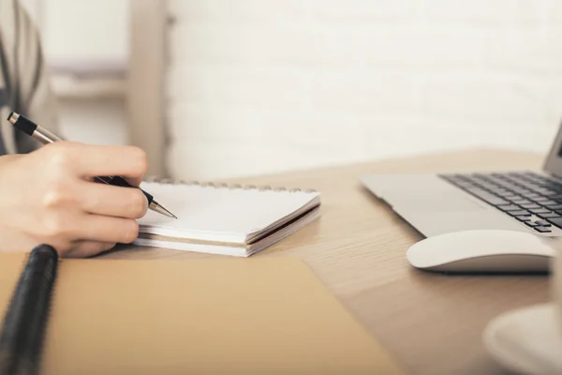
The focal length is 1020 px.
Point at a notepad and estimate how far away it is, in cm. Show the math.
Position in the image: (224, 217)
Edge pixels: (140, 220), (317, 213)
Apparent span = √((317 − 140)² + (220 − 213)²) = 177 px
True span ≈ 13.4 cm
Distance from the camera = focal length × true span / apparent span = 1020 × 13.4 / 177 = 77.2 cm
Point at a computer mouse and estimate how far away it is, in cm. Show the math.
Position in the image: (483, 252)
Edge pixels: (406, 252), (554, 250)
Apparent span = √((554 − 406)² + (252 − 250)²) = 148 px
True span ≈ 9.9 cm
Distance from the camera = focal length × true span / apparent span = 1020 × 9.9 / 148 = 68.2 cm
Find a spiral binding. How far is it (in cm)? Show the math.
Position in the image: (225, 186)
Edge pixels: (144, 180), (315, 191)
Apparent span = √((315 − 144)² + (191 − 180)²) = 171 px
True span ≈ 14.5 cm
Distance from the camera = focal length × true span / apparent span = 1020 × 14.5 / 171 = 86.5 cm
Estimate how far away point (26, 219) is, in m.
0.70
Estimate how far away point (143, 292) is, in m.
0.63
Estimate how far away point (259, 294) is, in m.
0.63
